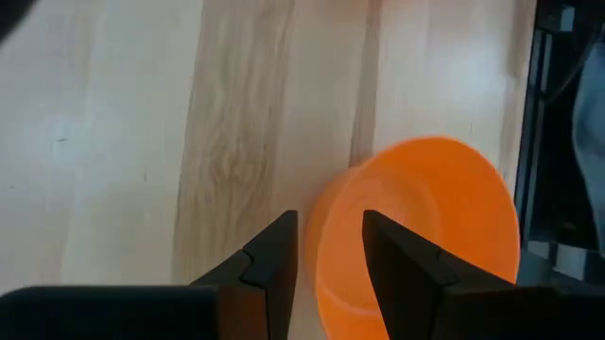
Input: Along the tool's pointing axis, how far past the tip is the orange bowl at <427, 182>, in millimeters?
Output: Roughly 71 mm ahead of the tips.
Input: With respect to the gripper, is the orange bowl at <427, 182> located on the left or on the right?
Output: The answer is right.
